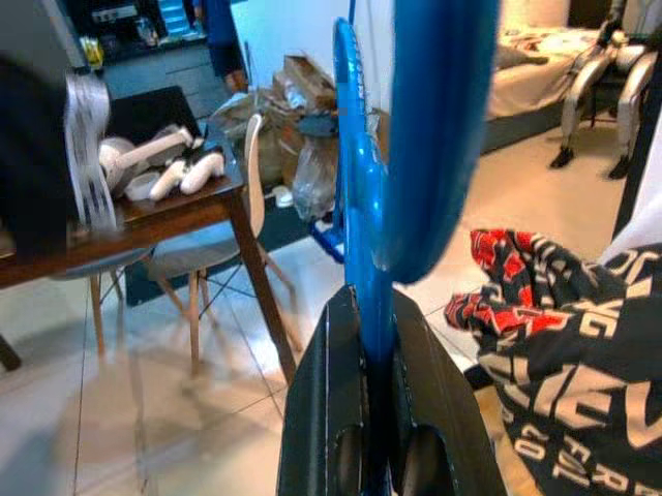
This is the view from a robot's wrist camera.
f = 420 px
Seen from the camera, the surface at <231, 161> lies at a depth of 37 inches.
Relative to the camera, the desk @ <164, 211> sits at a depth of 30 inches.
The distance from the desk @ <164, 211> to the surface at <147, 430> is 29 inches.
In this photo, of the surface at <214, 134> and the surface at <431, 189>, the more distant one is the surface at <214, 134>.
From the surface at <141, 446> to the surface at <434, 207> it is 52 inches.
